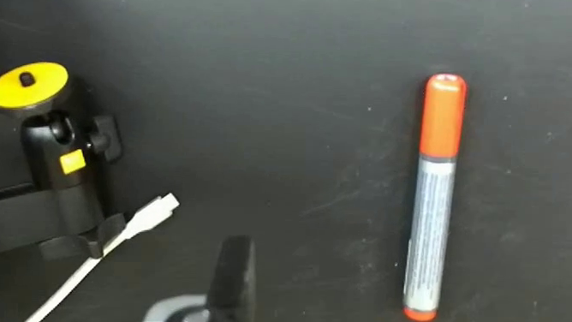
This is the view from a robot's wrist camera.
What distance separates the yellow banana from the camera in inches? I don't see the yellow banana anywhere in the frame.
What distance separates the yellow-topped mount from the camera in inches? Roughly 11.4 in.
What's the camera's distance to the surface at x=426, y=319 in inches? 13.6 in, roughly.
